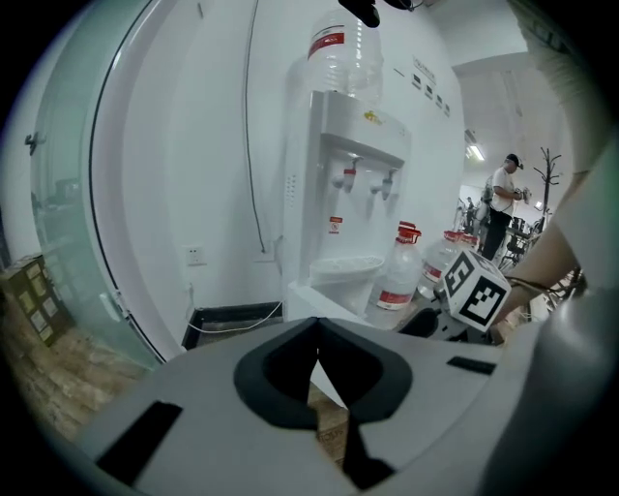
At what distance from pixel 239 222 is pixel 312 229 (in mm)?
336

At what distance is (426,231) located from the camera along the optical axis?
0.901 meters

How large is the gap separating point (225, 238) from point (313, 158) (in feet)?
1.446

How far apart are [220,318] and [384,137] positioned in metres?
0.935

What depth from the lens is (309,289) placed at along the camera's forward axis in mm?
356

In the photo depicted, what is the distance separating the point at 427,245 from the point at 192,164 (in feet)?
4.797

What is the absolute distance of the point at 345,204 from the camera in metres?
0.348

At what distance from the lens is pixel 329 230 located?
1.176 feet

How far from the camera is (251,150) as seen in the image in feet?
1.396

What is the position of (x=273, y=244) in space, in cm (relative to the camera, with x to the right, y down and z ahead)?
(-15.4, -1.5, 57.5)

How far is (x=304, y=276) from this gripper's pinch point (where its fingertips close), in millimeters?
246

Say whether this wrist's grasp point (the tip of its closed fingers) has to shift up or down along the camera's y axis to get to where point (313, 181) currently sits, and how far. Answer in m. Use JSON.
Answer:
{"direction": "up", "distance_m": 0.186}

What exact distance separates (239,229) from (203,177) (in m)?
0.227

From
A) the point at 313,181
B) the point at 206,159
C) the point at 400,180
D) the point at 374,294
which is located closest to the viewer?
the point at 313,181

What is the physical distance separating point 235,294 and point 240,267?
143 millimetres

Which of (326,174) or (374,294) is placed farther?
(374,294)

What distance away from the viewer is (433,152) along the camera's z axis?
68.3 centimetres

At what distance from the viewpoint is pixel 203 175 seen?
0.407 meters

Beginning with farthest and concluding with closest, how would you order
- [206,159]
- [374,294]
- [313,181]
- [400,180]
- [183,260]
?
[374,294]
[183,260]
[206,159]
[400,180]
[313,181]

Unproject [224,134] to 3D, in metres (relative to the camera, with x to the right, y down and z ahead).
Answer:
(-0.294, -0.387, 0.376)

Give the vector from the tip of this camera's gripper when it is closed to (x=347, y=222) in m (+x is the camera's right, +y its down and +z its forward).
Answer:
(0.085, -0.121, 0.258)

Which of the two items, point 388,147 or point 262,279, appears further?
point 262,279

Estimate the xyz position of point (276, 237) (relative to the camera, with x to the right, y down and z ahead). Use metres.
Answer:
(-0.141, -0.042, 0.569)

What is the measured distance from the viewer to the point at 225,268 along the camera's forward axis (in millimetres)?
552

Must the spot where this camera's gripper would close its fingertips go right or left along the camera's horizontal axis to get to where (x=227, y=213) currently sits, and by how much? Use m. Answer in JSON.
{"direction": "left", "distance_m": 0.313}

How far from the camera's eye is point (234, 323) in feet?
2.071

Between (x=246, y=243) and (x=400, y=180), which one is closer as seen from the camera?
(x=400, y=180)
